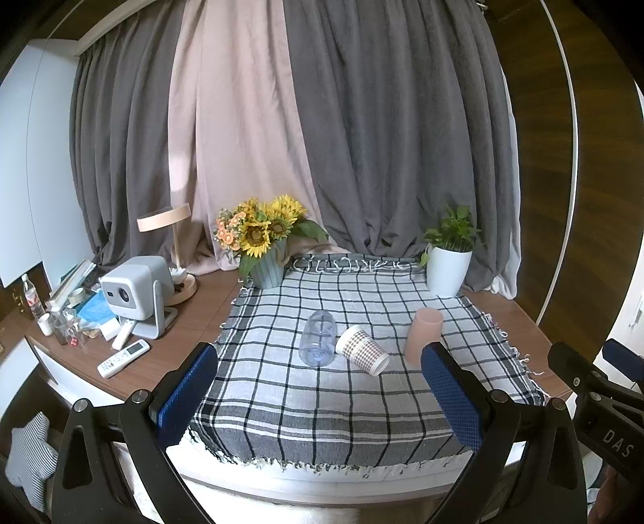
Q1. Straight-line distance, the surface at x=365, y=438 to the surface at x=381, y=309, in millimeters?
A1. 376mm

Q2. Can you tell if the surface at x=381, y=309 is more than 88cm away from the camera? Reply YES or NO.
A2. NO

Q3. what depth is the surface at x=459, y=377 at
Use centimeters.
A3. 7.7cm

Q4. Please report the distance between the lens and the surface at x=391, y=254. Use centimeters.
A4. 84.7cm

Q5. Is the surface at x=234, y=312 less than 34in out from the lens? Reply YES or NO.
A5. YES

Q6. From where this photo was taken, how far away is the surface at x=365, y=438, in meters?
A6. 0.329m

